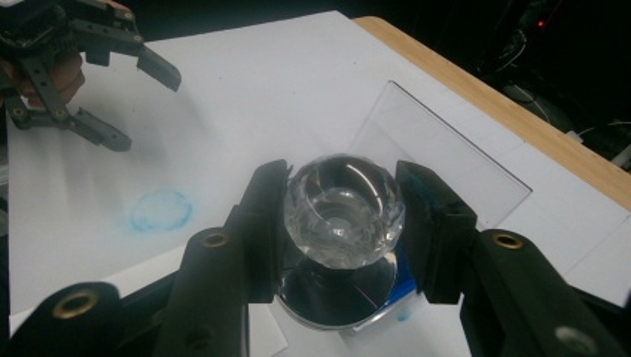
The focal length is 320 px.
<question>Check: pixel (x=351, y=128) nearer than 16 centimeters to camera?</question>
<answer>no</answer>
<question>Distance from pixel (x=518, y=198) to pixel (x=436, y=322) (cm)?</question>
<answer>10.3 centimeters</answer>
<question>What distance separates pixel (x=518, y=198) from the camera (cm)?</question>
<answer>20.6 centimeters</answer>
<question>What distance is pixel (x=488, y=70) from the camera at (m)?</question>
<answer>1.689 meters</answer>
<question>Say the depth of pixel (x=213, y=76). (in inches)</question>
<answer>16.2 inches</answer>
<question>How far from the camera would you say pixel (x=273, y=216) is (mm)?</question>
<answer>82 millimeters</answer>
